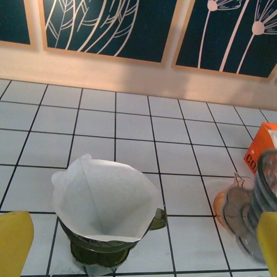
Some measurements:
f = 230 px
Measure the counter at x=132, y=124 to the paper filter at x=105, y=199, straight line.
351 mm.

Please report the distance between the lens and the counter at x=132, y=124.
612 mm.

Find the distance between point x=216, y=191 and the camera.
502 mm.

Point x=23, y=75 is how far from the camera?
647 mm.

